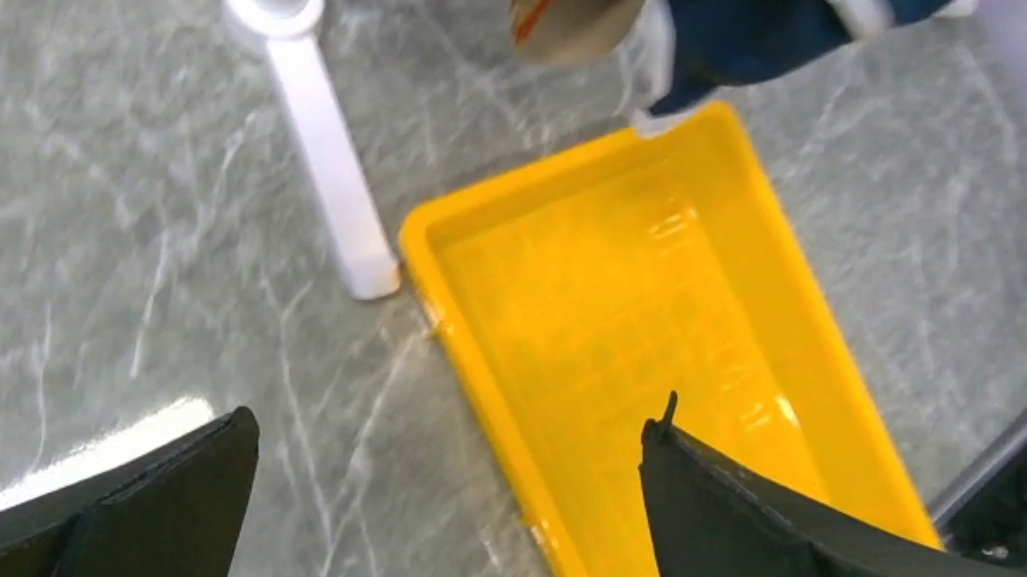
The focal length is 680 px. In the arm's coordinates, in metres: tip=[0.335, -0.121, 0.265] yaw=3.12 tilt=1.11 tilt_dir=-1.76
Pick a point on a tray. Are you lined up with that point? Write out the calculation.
Tray: pixel (622, 271)
Spot straight below the gripper: (321, 466)
Offset right in the picture ≈ 0.195 m
Offset up in the picture ≈ 0.137 m
Picture right, in the arm's axes = (cos(yaw), sin(yaw)) = (cos(3.12), sin(3.12)) = (-1.000, 0.022)
Picture up, in the arm's axes = (-sin(yaw), cos(yaw)) = (-0.022, -1.000)
Move = offset right × picture right + offset up × picture up = 0.195 × (-1.000, 0.022) + 0.137 × (-0.022, -1.000) = (-0.198, -0.133) m
Goal = tip + move = (0.335, -0.121) + (-0.198, -0.133) = (0.137, -0.254) m
Distance to move = √((-0.198)² + (-0.133)²) = 0.239 m
Lined up (within 0.02 m)? 0.239 ≥ 0.02, so no
